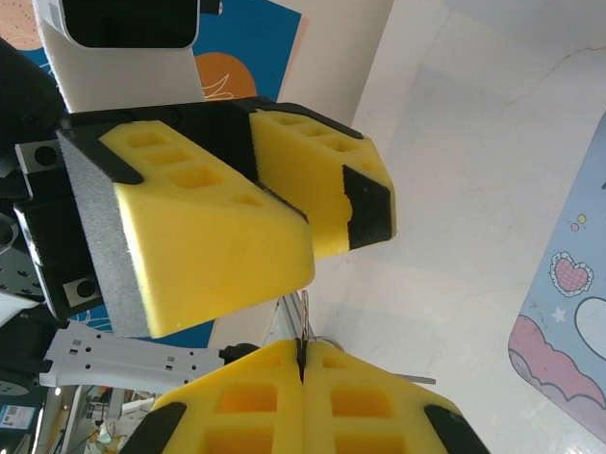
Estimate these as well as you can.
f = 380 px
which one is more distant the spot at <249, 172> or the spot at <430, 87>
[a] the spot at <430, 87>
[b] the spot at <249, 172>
[a]
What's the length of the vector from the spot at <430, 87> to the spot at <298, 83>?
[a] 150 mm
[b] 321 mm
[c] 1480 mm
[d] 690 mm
[b]
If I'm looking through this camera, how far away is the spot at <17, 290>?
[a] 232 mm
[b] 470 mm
[a]
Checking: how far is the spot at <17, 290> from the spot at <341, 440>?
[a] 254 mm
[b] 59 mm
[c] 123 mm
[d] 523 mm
[a]
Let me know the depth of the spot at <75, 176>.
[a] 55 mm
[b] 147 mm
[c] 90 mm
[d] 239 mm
[c]
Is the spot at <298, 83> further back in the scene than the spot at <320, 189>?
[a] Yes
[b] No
[a]
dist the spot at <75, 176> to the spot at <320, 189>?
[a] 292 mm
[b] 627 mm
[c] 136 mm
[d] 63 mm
[d]
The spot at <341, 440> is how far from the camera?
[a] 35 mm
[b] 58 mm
[b]
